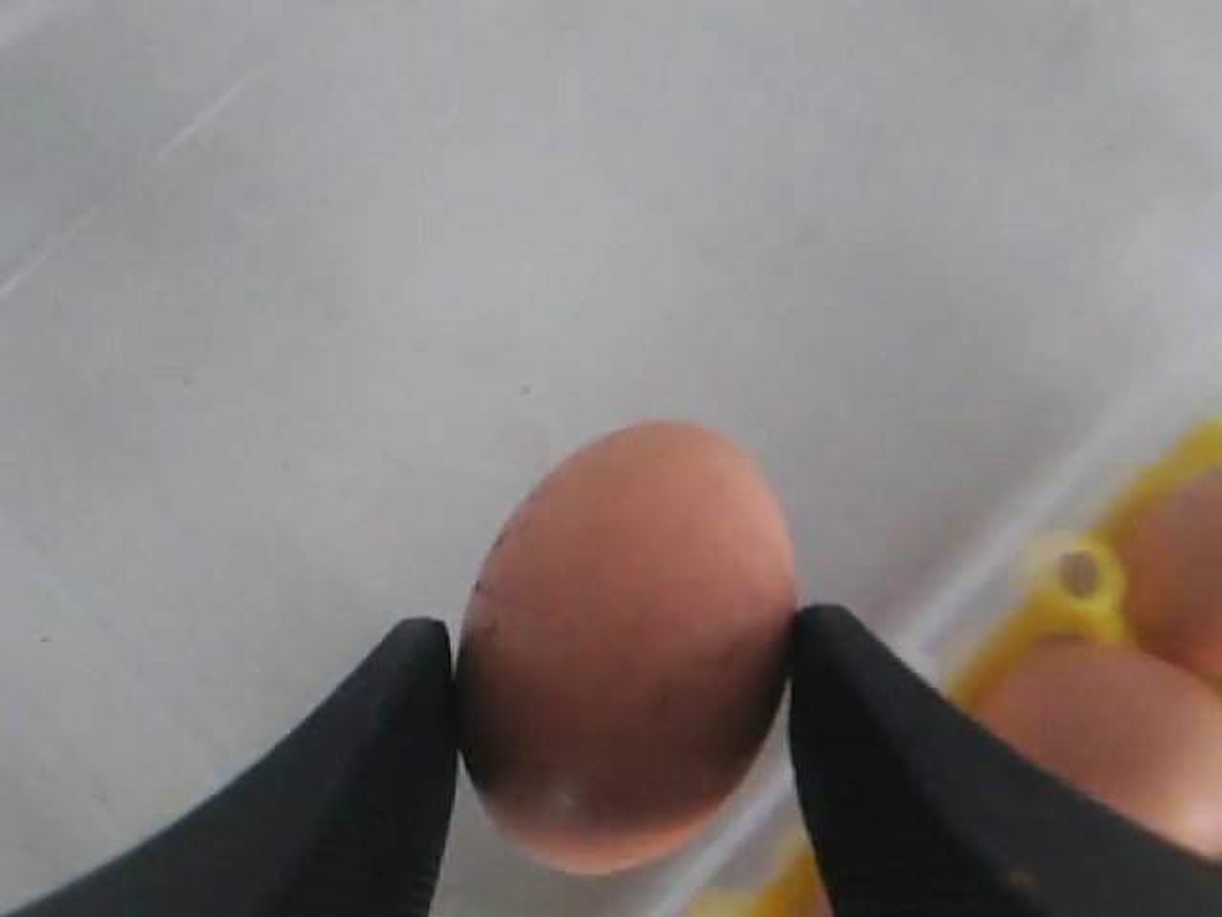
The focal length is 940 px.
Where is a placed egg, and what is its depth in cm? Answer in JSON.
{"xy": [621, 658], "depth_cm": 9.8}
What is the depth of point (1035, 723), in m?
0.18
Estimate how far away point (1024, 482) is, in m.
0.23
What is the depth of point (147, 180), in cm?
25.6
